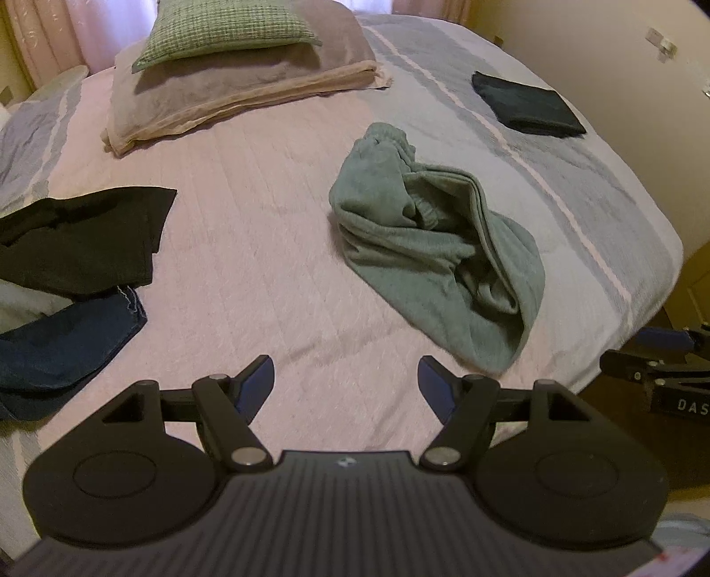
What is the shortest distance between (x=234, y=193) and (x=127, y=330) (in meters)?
0.30

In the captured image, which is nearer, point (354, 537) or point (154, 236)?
point (354, 537)

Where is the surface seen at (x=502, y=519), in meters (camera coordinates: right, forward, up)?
(0.026, 0.041, -0.040)

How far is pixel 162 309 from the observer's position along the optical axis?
433 millimetres

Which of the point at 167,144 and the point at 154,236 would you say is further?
the point at 167,144

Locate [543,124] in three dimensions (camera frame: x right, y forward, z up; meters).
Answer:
(0.536, 0.703, 0.444)

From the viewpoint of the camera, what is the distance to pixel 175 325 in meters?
0.42

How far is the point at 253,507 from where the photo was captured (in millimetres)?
46

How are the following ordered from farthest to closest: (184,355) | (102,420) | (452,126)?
(452,126)
(184,355)
(102,420)

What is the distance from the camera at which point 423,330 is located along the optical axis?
0.43 m

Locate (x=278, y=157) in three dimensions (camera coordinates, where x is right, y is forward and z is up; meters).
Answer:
(-0.138, 0.592, 0.251)

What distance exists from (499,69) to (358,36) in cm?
62.8

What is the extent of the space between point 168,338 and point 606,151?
1196 mm

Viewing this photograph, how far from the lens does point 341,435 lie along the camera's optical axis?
1.218ft

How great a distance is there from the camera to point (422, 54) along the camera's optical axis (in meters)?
0.89

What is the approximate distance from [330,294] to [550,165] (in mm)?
648

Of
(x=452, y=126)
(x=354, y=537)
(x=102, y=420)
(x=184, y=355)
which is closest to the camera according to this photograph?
(x=354, y=537)

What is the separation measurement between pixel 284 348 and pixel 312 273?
122 millimetres

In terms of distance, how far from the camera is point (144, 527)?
35mm

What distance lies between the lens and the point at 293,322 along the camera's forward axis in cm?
44.2

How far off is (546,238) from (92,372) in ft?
2.68

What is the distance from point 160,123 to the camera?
572 mm
